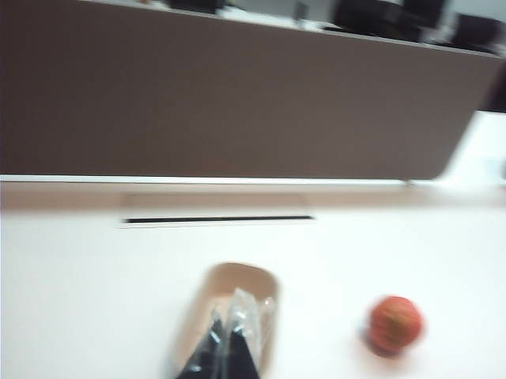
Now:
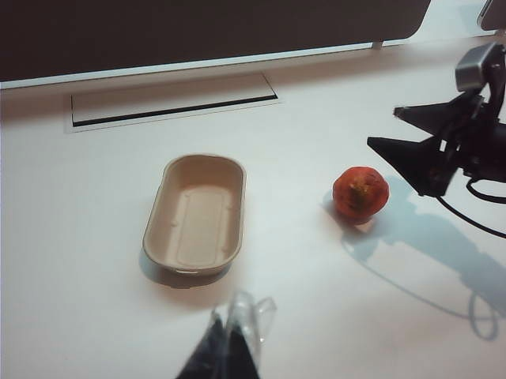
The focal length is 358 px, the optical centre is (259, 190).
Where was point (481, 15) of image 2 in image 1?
[504, 167]
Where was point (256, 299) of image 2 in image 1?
out of view
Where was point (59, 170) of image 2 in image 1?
[105, 262]
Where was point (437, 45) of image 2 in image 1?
[464, 189]
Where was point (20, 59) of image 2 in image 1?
[94, 159]
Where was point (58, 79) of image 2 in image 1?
[120, 179]
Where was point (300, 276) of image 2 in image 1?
out of view
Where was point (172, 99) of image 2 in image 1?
[217, 208]
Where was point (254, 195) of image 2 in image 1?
[287, 311]
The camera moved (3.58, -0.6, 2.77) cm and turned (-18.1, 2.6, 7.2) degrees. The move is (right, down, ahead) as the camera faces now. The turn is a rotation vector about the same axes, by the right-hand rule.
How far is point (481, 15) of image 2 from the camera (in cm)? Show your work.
In image 1: (504, 167)
Lens distortion: small
Corrected for the turn = (504, 167) rotated by (18.1, -2.6, -7.2) degrees = (488, 17)
Parallax in x = 488 − 481 = 7 px, too small to triangulate
Depth by eye ≈ 93.8 cm
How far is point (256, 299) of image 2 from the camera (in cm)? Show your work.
In image 1: out of view, so can't triangulate
Depth by eye ≈ 42.7 cm
